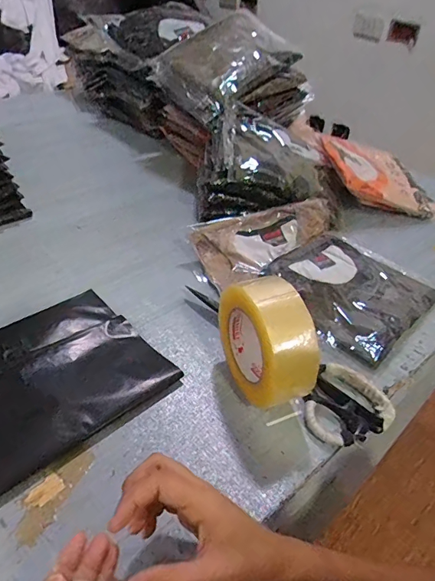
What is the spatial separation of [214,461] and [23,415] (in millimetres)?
192

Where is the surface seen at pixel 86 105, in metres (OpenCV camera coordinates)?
(-0.365, -0.514, 1.192)

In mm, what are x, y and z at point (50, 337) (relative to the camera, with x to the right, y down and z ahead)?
(-194, 55, 498)

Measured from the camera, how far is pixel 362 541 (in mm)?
1009

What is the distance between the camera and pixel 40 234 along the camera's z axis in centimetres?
69.8

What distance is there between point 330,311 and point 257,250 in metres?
0.149

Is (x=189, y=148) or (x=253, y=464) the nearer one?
(x=253, y=464)

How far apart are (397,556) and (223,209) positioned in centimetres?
89.9

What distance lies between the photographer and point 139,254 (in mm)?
679

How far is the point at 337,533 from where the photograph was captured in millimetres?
1016

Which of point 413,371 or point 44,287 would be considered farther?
point 44,287

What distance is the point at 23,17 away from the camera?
1860mm

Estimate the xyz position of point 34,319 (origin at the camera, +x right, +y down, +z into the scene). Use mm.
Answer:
(-227, 36, 531)

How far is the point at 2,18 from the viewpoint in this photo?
183.0 centimetres

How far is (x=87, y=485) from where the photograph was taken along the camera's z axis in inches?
15.07

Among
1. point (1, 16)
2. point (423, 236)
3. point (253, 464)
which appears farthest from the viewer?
point (1, 16)

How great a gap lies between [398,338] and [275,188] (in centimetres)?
29.4

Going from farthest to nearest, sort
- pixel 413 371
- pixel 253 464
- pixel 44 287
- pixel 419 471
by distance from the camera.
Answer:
pixel 419 471, pixel 44 287, pixel 413 371, pixel 253 464

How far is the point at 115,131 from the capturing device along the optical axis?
1.026 meters

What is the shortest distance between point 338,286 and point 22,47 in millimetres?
1940

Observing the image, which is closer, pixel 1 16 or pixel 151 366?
pixel 151 366

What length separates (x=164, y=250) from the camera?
2.253 feet

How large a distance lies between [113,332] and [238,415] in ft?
0.585
